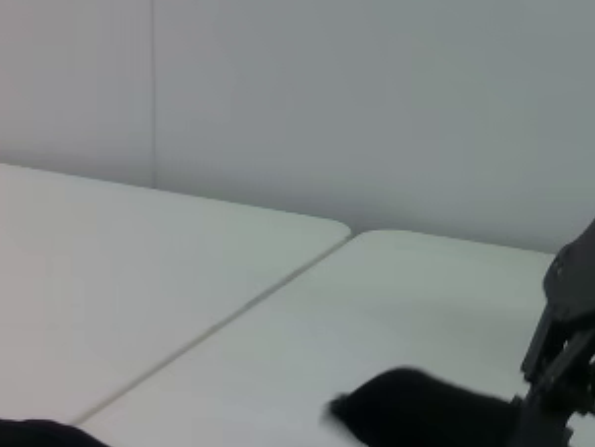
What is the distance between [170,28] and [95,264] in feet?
0.746

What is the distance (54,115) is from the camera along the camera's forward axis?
3.241ft

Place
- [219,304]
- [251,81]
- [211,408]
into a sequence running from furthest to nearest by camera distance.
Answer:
1. [251,81]
2. [219,304]
3. [211,408]

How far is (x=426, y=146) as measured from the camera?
0.866 m

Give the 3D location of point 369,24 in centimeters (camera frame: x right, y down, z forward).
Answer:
(5.1, -14.3, 85.7)

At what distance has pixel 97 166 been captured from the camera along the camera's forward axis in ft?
3.238

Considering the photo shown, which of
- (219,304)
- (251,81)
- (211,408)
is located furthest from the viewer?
(251,81)

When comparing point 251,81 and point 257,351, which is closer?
point 257,351

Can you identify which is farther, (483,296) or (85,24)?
(85,24)

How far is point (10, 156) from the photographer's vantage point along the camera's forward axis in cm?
101.5

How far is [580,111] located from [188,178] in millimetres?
318

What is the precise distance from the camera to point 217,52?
36.00 inches

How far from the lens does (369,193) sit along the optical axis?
35.25 inches

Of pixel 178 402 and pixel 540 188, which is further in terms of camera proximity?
pixel 540 188

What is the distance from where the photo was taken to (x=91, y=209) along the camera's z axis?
2.927 ft

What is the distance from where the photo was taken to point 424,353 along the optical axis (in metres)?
0.660

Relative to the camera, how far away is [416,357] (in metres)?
0.657

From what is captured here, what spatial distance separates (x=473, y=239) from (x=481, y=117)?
91 mm

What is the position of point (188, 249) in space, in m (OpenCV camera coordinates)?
(-0.073, 0.017, 0.814)

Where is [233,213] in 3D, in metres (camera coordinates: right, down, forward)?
(-0.047, -0.007, 0.894)

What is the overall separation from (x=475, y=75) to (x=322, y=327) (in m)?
0.243

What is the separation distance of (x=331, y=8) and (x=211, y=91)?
0.122 m

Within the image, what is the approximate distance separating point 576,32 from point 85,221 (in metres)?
0.367
